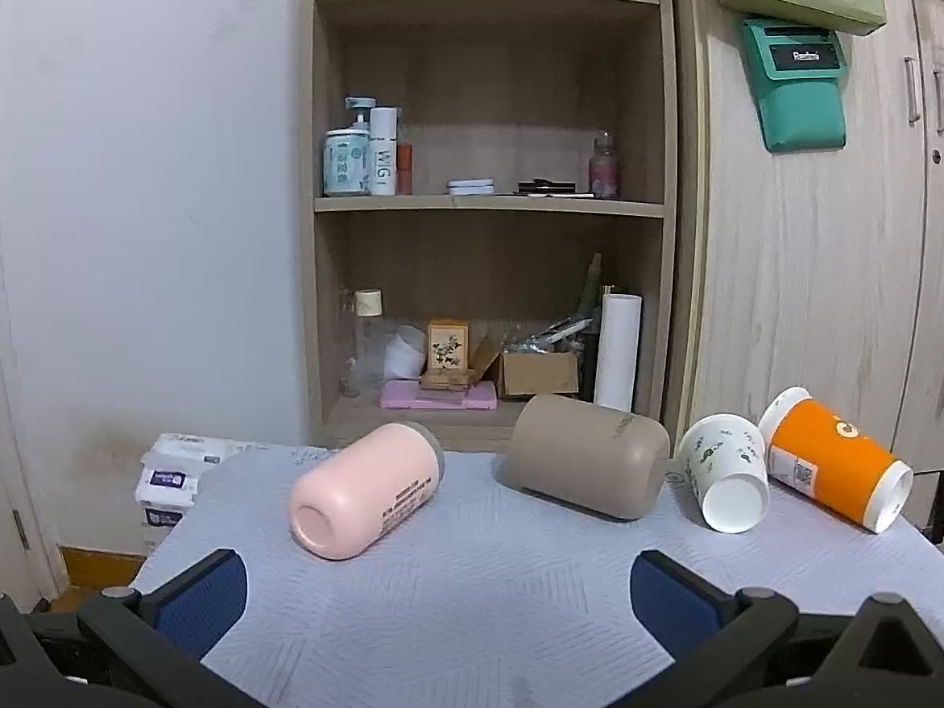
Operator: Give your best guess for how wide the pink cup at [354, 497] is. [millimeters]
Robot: About 58 mm
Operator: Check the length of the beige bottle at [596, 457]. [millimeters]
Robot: About 113 mm
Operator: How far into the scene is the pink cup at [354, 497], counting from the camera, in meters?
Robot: About 0.354 m
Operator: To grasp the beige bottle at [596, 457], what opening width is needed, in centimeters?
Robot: About 7.2 cm
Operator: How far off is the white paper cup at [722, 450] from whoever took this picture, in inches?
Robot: About 15.8 in
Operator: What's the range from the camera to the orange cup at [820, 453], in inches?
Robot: About 16.1 in
